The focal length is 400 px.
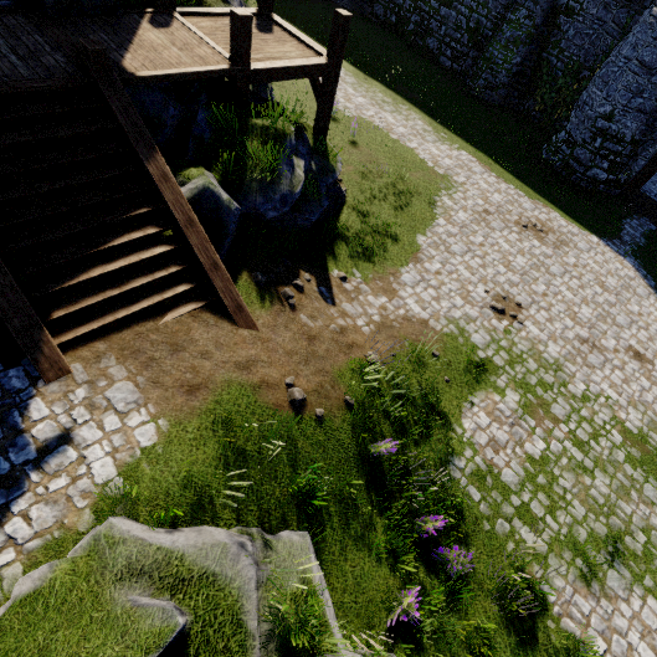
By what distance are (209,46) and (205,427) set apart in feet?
28.2

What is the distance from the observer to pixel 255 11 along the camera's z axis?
11568 mm

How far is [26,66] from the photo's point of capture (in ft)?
23.7

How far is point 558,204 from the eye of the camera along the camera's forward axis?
17.7 m

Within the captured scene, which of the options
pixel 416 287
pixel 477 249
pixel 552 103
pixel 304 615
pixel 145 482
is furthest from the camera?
pixel 552 103

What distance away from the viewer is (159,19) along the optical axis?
9655mm

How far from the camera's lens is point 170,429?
6126mm

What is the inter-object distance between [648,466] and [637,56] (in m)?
17.2

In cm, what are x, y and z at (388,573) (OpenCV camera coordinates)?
(109, 443, 703)

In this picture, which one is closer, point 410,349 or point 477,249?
point 410,349

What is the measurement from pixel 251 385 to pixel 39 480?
3.13m

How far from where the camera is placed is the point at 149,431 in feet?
19.6

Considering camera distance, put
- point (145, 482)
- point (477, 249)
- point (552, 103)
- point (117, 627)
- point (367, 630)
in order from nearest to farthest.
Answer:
1. point (117, 627)
2. point (145, 482)
3. point (367, 630)
4. point (477, 249)
5. point (552, 103)

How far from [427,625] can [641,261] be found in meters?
17.4

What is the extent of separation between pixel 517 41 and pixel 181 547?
90.9 feet

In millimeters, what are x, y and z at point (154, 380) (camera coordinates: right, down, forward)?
(-2786, 850, 6532)

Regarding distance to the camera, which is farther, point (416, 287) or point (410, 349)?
point (416, 287)

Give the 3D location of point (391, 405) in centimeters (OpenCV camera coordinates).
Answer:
(143, 173, 878)

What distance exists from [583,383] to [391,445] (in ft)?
23.1

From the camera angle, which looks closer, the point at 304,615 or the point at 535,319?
the point at 304,615

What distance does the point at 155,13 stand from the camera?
9818 millimetres

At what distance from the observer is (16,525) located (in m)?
4.93

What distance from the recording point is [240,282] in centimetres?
840
